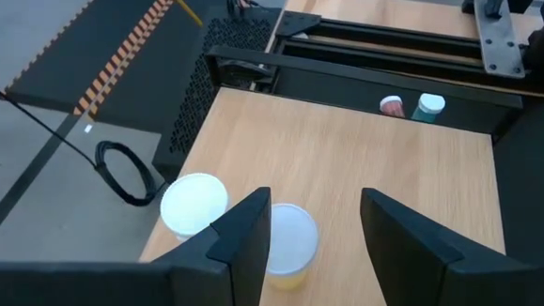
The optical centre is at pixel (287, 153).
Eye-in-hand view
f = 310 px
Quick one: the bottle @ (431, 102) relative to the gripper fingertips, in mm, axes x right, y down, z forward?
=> (148, -74, 221)
